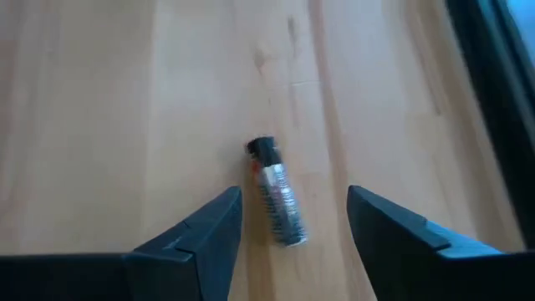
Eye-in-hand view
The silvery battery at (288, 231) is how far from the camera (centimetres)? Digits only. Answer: 11.1
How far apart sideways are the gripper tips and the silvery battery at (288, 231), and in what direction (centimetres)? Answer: left: 0.4
